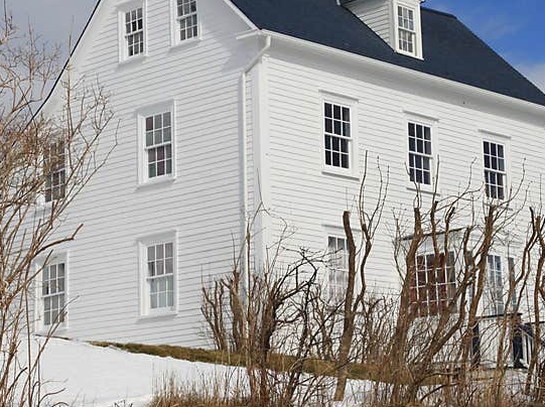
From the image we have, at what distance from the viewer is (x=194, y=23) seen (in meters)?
23.2

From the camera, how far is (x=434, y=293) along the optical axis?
42.4 feet

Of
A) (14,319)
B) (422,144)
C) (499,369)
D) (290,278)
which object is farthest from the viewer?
(422,144)

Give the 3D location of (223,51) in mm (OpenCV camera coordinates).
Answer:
(-988, -3035, 22244)

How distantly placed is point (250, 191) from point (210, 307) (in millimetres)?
2599

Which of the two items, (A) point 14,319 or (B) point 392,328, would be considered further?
(B) point 392,328

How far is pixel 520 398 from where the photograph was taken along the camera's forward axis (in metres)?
11.4

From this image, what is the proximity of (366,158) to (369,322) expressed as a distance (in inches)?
462

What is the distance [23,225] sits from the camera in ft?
82.2

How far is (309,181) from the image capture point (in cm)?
2193

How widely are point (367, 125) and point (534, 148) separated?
5838 mm

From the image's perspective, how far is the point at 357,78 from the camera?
76.7 feet

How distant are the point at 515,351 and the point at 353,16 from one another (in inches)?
443

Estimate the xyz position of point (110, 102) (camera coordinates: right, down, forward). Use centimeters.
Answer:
(-355, -222, 2430)

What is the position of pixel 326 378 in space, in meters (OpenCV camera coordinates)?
(0.57, 1.83, 11.73)

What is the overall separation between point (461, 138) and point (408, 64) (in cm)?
227

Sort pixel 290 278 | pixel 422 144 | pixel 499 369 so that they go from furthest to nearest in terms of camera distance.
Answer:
pixel 422 144, pixel 290 278, pixel 499 369

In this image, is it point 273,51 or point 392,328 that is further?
point 273,51

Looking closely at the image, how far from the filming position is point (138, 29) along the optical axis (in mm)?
24321

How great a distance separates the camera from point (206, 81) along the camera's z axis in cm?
2247

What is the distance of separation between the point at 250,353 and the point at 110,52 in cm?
1563

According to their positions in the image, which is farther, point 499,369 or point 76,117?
point 76,117

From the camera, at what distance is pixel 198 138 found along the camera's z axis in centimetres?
2232
